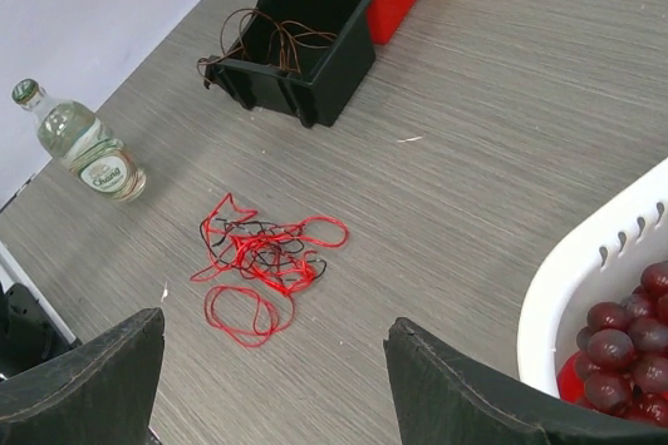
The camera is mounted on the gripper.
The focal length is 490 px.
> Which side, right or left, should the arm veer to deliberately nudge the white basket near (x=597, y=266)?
right
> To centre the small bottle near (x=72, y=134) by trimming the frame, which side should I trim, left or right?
right
